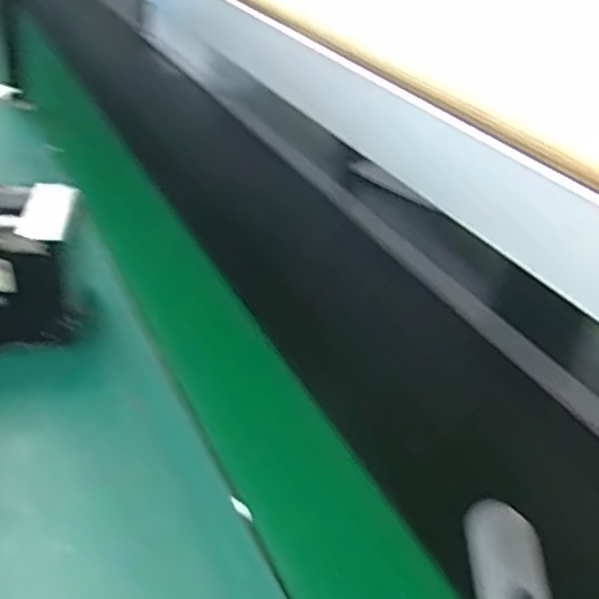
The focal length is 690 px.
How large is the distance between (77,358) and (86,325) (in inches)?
1.63

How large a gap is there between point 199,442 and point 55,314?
0.238 meters

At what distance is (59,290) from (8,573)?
0.311 metres

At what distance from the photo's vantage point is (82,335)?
0.818 meters

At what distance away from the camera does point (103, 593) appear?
1.905ft

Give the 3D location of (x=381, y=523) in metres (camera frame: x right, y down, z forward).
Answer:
(0.099, 0.269, 0.861)

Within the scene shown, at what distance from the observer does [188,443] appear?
2.338ft

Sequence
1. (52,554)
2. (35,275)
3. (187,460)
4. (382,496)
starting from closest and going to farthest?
1. (52,554)
2. (187,460)
3. (35,275)
4. (382,496)

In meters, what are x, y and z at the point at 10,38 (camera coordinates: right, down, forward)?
(-0.746, -0.672, 1.698)

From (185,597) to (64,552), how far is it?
12.3 cm

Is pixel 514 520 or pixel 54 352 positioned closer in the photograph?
pixel 514 520

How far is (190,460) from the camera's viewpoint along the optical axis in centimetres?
69.6

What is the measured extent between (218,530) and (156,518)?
60 mm

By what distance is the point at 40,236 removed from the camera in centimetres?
77.2

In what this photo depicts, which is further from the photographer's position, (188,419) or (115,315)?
(115,315)

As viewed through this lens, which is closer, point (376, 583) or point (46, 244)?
point (46, 244)

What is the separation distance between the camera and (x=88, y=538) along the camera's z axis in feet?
2.060

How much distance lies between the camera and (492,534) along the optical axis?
61.9 cm

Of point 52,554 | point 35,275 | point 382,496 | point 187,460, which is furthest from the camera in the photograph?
point 382,496

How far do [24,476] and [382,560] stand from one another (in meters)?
0.427

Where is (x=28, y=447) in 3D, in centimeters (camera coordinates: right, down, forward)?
(-27.4, 14.8, 70.3)

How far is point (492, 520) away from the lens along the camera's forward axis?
2.056ft

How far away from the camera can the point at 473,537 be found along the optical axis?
0.614 metres
